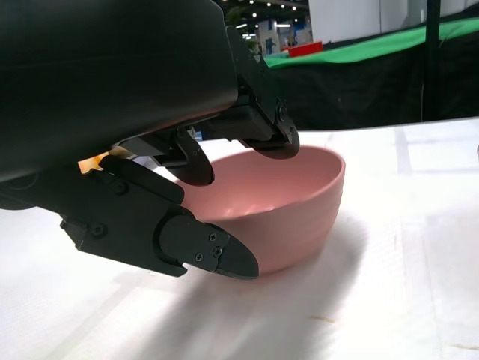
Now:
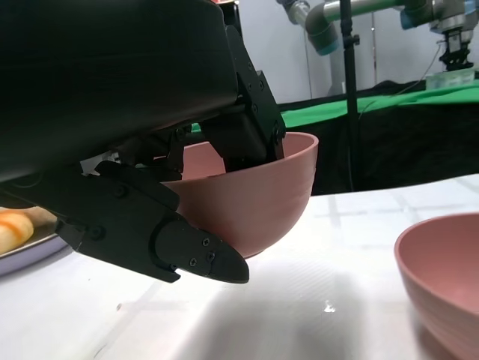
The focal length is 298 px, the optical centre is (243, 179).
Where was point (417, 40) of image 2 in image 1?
out of view
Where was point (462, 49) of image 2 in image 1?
out of view
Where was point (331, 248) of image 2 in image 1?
[397, 172]
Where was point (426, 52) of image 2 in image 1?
out of view
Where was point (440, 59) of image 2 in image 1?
out of view
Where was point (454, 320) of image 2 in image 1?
out of view
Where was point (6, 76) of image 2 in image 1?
on the gripper
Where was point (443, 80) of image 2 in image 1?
out of view
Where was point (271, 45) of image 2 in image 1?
out of view
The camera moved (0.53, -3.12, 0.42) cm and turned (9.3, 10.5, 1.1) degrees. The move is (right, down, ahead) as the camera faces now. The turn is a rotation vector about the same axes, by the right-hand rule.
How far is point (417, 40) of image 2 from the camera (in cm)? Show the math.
Match in image 1: out of view, so can't triangulate
Depth by eye ≈ 165.2 cm
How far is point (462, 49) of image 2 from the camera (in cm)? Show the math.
Match in image 1: out of view, so can't triangulate
Depth by eye ≈ 106.9 cm
